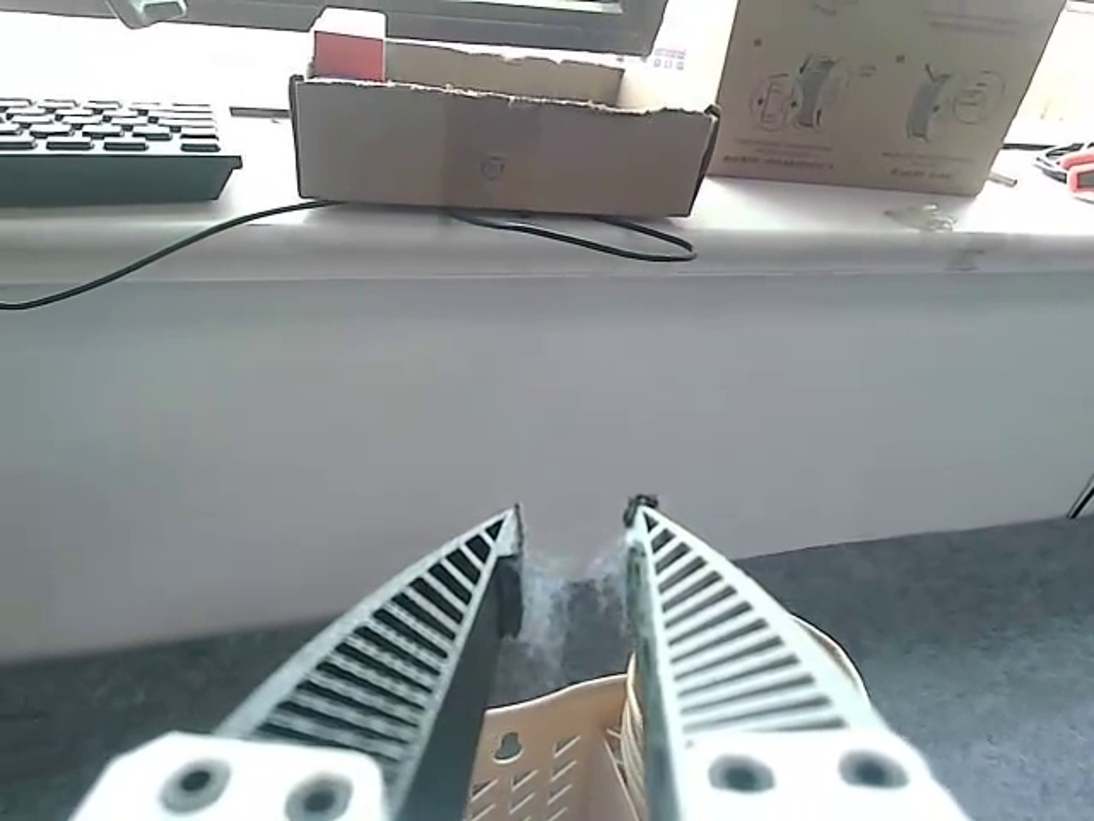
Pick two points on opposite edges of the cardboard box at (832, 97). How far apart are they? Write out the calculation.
Physical span ≈ 17.6 cm
Opposite edges: (718, 97), (1023, 97)
Span in the image = 1023 - 718 = 305 px
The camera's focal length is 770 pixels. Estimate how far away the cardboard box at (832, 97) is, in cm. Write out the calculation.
Distance = focal length * physical span / span in the image = 770 * 17.6 / 305 = 44.4 cm
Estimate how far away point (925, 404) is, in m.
0.542
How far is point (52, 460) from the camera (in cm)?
39.2
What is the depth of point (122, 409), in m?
0.386
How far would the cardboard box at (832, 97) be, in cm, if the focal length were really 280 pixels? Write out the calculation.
Distance = focal length * physical span / span in the image = 280 * 17.6 / 305 = 16.2 cm
